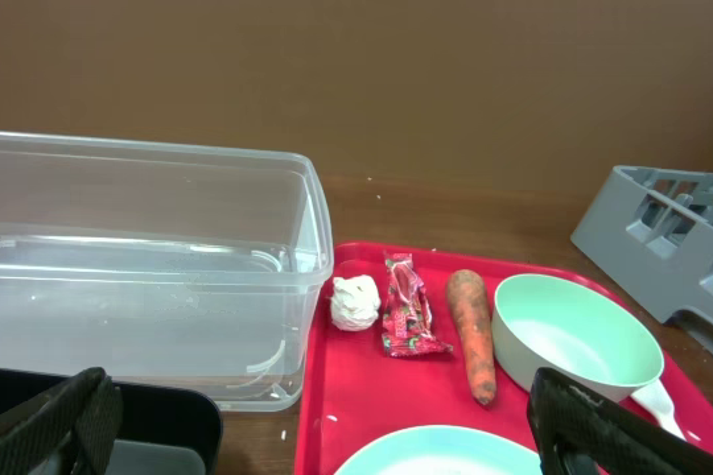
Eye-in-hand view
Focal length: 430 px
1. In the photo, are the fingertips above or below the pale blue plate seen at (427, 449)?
The fingertips appear above the pale blue plate seen at (427, 449) in the photo.
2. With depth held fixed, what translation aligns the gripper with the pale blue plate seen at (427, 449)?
Needs 61mm right and 152mm down to point at the pale blue plate.
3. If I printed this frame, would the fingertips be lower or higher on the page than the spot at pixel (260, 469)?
The fingertips are higher in the frame.
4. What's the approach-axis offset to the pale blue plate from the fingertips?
102mm from the fingertips.
